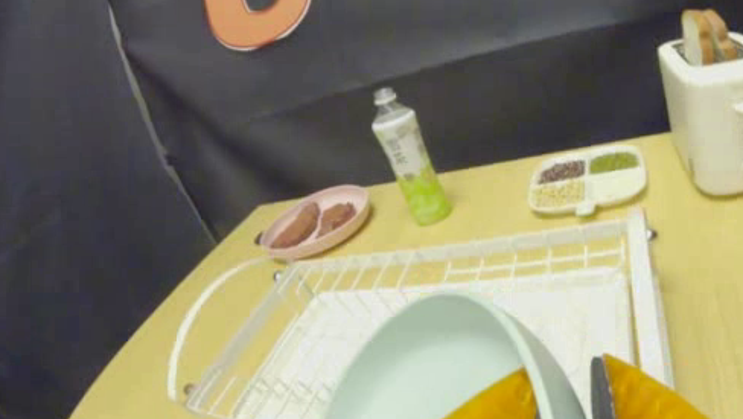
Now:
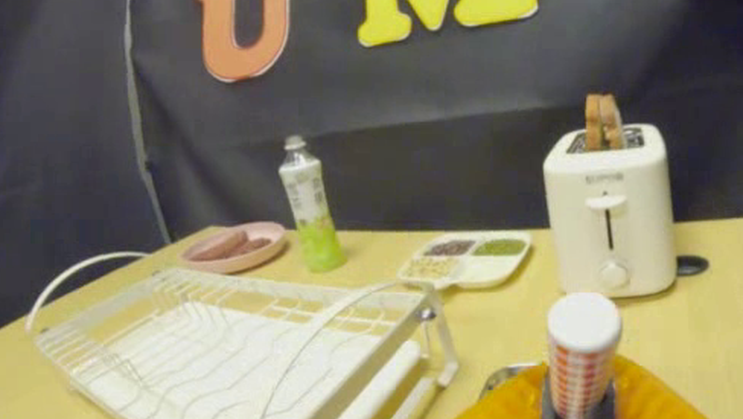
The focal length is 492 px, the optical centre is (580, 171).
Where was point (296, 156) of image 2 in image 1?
[388, 110]
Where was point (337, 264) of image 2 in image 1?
[446, 212]
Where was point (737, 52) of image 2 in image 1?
out of view
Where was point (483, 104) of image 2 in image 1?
[550, 29]
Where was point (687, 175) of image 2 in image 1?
out of view
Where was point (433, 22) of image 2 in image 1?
out of view
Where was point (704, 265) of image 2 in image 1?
out of view
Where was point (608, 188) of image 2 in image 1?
out of view
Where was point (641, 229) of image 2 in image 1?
out of view
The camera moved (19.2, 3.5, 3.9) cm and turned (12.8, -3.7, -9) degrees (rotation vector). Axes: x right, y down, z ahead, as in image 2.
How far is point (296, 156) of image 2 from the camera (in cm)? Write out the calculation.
Same point in image 1: (388, 110)
Lens distortion: too large to triangulate
Depth ~ 59.6 cm
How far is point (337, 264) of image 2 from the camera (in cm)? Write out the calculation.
Same point in image 1: (446, 212)
Lens distortion: too large to triangulate
Depth ~ 64.0 cm
